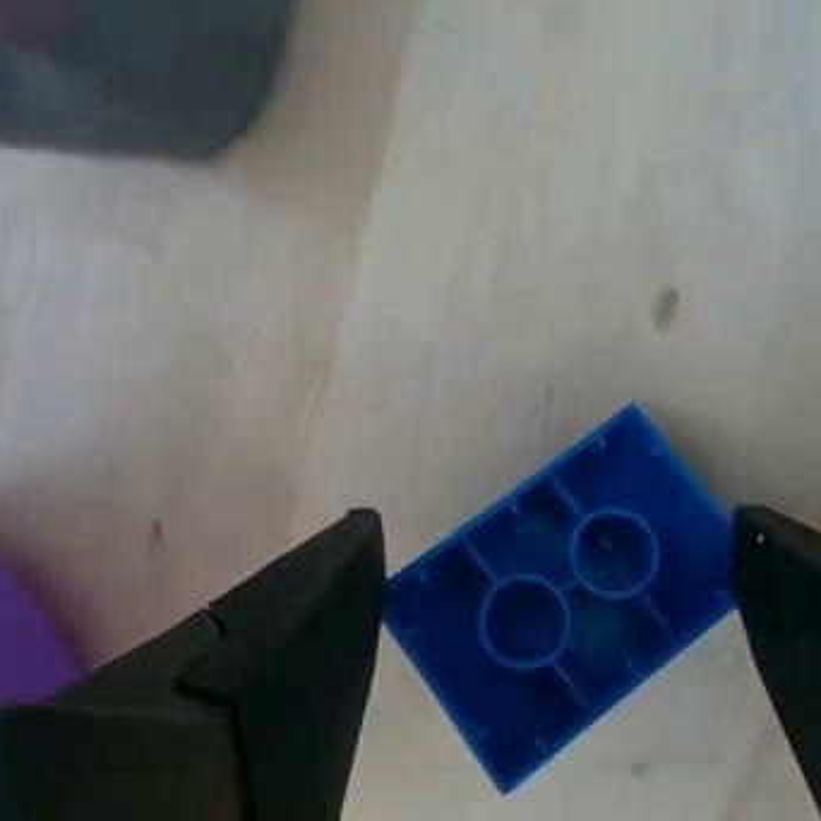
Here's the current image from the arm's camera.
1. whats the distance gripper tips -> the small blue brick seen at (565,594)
~0.9cm
